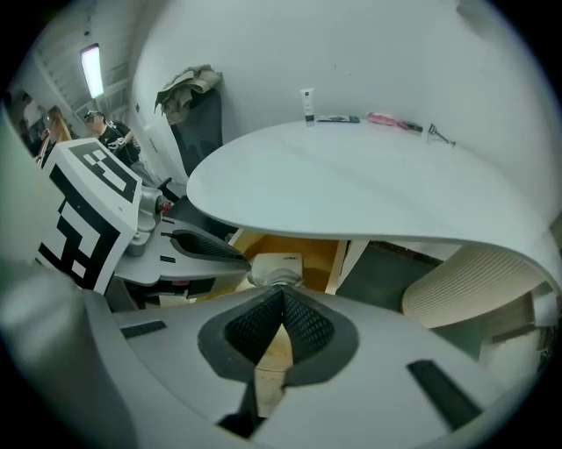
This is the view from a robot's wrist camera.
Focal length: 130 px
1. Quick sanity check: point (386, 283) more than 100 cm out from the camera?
Nope
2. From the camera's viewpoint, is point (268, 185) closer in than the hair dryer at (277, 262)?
Yep
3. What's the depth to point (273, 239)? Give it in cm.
Approximately 36 cm
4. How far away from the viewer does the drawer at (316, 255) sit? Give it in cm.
Approximately 31 cm
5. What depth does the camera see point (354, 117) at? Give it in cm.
Approximately 37 cm
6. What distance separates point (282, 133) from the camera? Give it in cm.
Approximately 32 cm
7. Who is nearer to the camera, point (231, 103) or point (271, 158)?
Point (271, 158)
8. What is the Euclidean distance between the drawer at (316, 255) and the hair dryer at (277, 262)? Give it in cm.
Approximately 12 cm
